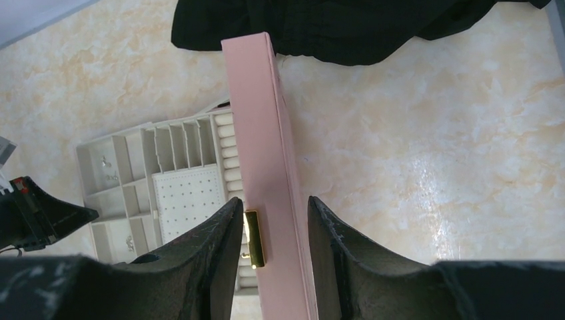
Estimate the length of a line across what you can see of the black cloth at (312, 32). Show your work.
True size ~ 37.9 cm
Edge pixels: (172, 32), (458, 32)
Apparent size = 458 - 172 = 286 px
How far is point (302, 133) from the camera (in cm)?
40.2
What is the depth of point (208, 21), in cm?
41.1
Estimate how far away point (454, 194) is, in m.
0.355
